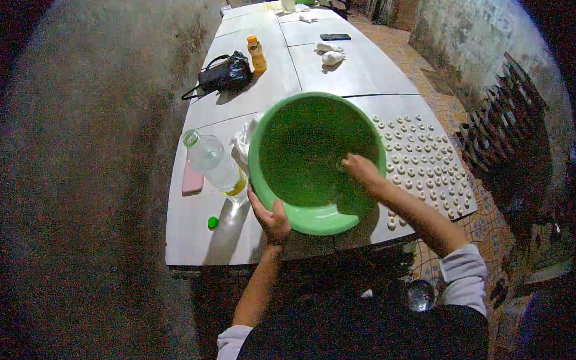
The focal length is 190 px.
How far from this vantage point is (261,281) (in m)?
0.336

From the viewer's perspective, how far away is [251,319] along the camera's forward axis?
32.5 centimetres

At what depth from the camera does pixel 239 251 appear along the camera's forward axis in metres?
0.458

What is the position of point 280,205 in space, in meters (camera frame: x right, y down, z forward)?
(-0.014, 0.046, 0.347)

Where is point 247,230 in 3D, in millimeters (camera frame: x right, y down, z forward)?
(-104, 128, 476)

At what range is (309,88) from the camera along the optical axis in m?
0.663

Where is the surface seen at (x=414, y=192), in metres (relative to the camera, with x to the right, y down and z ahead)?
(0.342, 0.030, 0.443)

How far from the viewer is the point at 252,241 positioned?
18.30 inches

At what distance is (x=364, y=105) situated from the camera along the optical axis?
1.967 feet

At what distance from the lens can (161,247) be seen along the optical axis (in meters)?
0.476

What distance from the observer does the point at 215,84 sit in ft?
2.452

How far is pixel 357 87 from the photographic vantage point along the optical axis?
2.130 feet

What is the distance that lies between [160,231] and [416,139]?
0.856m
